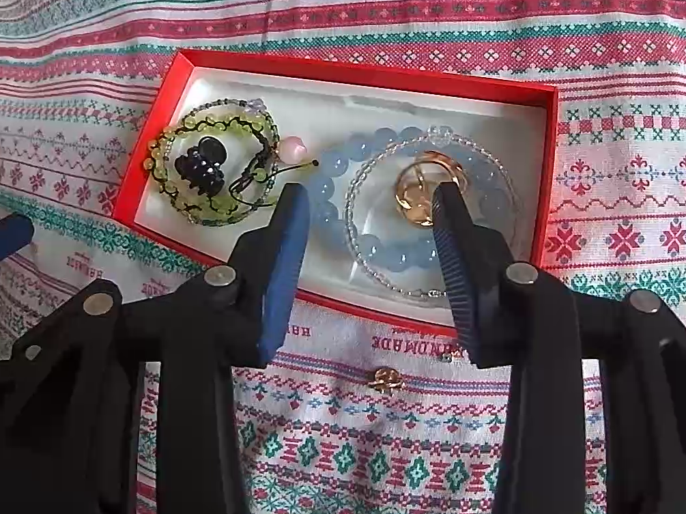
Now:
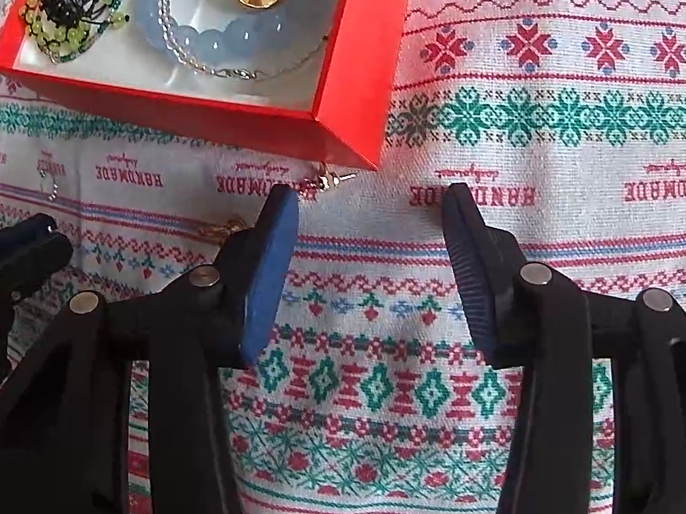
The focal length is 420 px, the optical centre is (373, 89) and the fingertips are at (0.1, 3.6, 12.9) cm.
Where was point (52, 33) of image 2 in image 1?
[194, 199]
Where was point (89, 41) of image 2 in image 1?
[239, 215]
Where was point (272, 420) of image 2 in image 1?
[415, 507]
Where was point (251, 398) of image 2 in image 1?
[398, 494]
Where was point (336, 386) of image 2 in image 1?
[467, 479]
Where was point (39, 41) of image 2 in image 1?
[175, 202]
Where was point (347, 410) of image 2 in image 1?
[475, 494]
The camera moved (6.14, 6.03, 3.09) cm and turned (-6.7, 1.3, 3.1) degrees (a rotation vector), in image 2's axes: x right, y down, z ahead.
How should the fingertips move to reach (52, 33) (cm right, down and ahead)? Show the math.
Same point in image 1: (194, 199)
Lens distortion: too large to triangulate
Depth by eye ≈ 15.2 cm
Right of the camera ≈ -14.9 cm
Down from the camera ≈ -2.6 cm
From the fingertips = (right, down, depth) - fingertips = (-14.9, -2.6, 15.2) - (0.1, 3.6, 12.9) = (-15.0, -6.2, 2.3) cm
Between the fingers? no
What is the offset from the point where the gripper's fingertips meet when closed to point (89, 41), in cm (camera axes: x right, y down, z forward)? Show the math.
Same point in image 1: (239, 215)
Lens distortion: too large to triangulate
Depth by eye ≈ 15.0 cm
Right of the camera ≈ -12.3 cm
Down from the camera ≈ -2.1 cm
From the fingertips = (right, down, depth) - fingertips = (-12.3, -2.1, 15.0) - (0.1, 3.6, 12.9) = (-12.4, -5.7, 2.1) cm
Between the fingers? no
